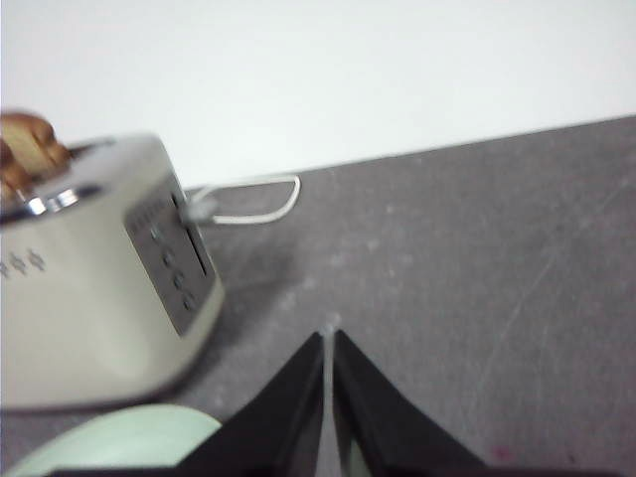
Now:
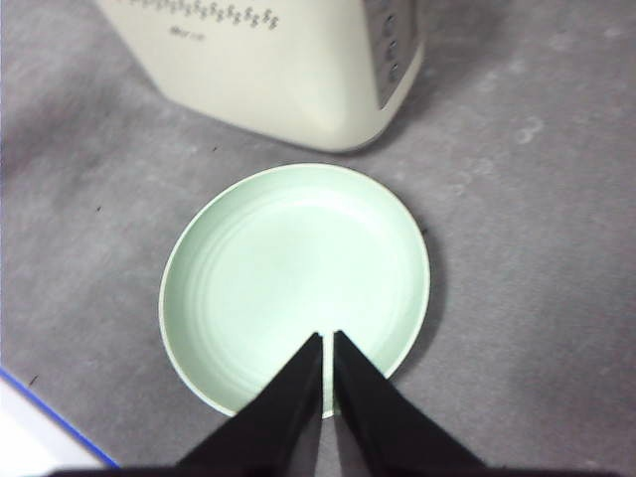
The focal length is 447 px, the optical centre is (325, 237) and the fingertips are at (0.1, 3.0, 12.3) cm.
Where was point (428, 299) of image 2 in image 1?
out of view
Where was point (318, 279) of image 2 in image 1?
out of view
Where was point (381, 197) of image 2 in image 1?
[202, 425]
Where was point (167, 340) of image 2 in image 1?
out of view
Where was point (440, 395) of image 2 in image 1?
out of view
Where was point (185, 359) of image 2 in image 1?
out of view
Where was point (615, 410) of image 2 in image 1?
out of view
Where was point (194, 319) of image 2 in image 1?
out of view
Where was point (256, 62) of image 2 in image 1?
[32, 313]
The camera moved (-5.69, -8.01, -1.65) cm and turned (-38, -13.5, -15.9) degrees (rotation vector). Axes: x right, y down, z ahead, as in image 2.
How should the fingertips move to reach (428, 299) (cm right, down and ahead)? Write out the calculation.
Same point in image 1: out of view, so can't triangulate
Depth by eye: about 32.4 cm
Right of the camera = (x - centre x) * depth / focal length = (428 - 325) * 32.4 / 447 = 7.5 cm
Down from the camera = (y - centre y) * depth / focal length = (299 - 237) * 32.4 / 447 = 4.5 cm
Offset = (right, down, depth) - fingertips = (7.5, 4.5, 32.4) - (0.1, 3.0, 12.3) = (7.4, 1.5, 20.1) cm
If I closed now, would that point be between the fingertips? no
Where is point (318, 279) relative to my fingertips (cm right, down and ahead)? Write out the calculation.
Same point in image 1: out of view, so can't triangulate
Depth by eye: about 34.5 cm
Right of the camera = (x - centre x) * depth / focal length = (318 - 325) * 34.5 / 447 = -0.5 cm
Down from the camera = (y - centre y) * depth / focal length = (279 - 237) * 34.5 / 447 = 3.2 cm
Offset = (right, down, depth) - fingertips = (-0.5, 3.2, 34.5) - (0.1, 3.0, 12.3) = (-0.6, 0.2, 22.2) cm
If I closed now, would that point be between the fingertips? no
